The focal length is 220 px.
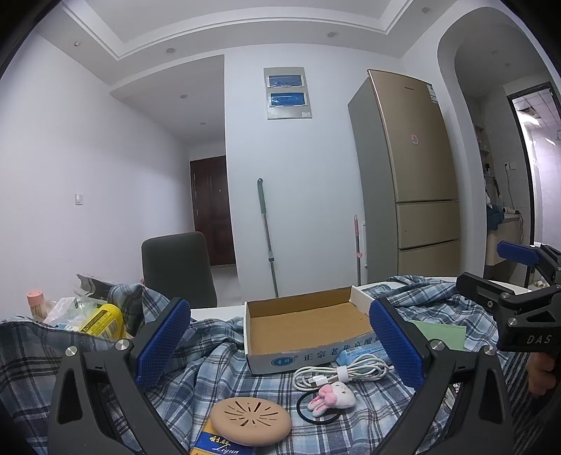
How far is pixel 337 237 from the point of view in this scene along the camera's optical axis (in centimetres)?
152.2

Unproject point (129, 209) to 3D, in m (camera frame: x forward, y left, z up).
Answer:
(1.957, 1.679, 0.297)

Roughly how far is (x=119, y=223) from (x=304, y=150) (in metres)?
1.914

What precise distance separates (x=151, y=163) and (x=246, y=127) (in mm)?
1857

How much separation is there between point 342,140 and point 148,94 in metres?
2.118

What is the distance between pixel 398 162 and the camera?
983 mm

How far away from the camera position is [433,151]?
0.970 m

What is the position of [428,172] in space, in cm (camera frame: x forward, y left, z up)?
(98.5, -85.3, 36.7)

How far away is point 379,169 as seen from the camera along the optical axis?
45.38 inches

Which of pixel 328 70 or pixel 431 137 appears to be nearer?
pixel 431 137

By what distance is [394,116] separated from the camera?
0.950 meters

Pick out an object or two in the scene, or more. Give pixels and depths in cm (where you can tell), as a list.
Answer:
- open cardboard box [305,322]: 40.5 cm
- plaid cloth [217,371]: 24.9 cm
- coiled white cable [342,374]
- small plush bunny [333,397]: 18.0 cm

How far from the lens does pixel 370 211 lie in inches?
55.10

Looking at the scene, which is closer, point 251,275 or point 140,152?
point 251,275

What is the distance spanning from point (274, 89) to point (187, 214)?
3.084m

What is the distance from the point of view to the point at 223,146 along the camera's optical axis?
394.8cm

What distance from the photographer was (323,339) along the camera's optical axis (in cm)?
33.8

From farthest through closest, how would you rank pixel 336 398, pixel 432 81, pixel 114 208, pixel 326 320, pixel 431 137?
pixel 114 208
pixel 432 81
pixel 431 137
pixel 326 320
pixel 336 398
